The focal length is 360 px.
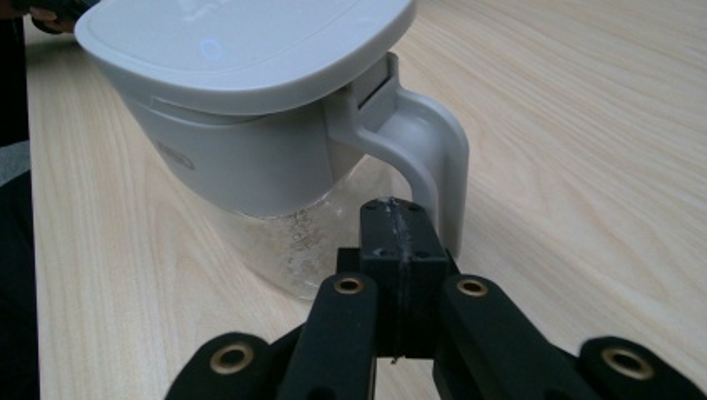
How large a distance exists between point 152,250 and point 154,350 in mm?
54

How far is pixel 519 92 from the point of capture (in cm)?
23.8

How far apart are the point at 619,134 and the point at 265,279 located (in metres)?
0.211

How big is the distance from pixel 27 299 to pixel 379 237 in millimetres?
328

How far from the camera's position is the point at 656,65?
0.241 meters

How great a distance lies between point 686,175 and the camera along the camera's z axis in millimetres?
185

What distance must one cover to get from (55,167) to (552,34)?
1.208 ft

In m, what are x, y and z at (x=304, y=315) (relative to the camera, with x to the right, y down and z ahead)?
(-0.021, 0.051, 0.160)

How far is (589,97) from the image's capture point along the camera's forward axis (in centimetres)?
22.8

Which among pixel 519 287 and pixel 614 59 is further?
pixel 614 59

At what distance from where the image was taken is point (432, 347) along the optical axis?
0.079 meters

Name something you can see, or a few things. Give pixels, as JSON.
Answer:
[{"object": "white-lidded jug", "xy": [250, 100]}]

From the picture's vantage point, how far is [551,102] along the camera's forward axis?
0.229 m

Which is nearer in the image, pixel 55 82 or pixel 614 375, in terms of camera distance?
pixel 614 375

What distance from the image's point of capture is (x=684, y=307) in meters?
0.146

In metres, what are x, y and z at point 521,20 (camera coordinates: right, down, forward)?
(0.137, -0.146, 0.293)

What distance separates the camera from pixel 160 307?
0.555 ft

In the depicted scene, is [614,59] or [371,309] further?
[614,59]
